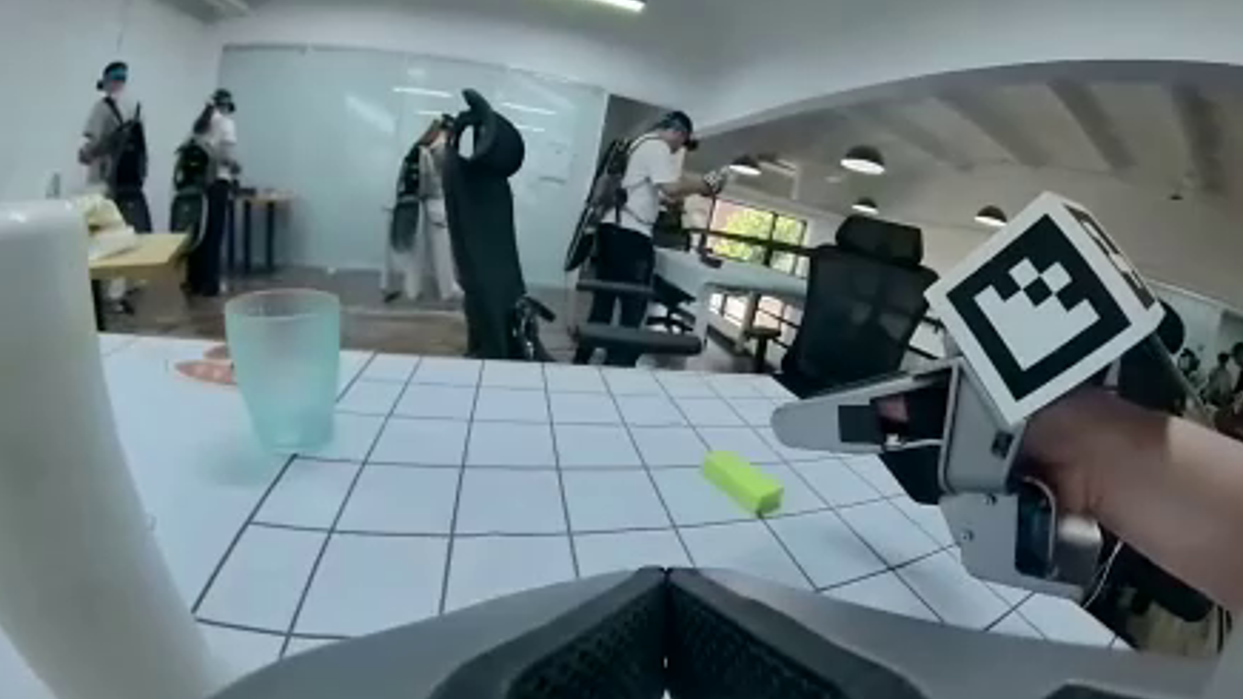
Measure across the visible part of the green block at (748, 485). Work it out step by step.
Real size ≈ 7.0 cm
Edges: (709, 450), (777, 511)
Size in the image = √((777 - 709)² + (511 - 450)²) = 91 px
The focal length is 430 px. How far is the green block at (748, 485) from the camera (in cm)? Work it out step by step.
Distance from the camera = focal length × real size / size in the image = 430 × 7.0 / 91 = 33.1 cm
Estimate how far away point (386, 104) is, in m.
3.635
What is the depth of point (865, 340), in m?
1.605
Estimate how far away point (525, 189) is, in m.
4.435
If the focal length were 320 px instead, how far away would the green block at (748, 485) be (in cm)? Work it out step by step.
Distance from the camera = focal length × real size / size in the image = 320 × 7.0 / 91 = 24.6 cm
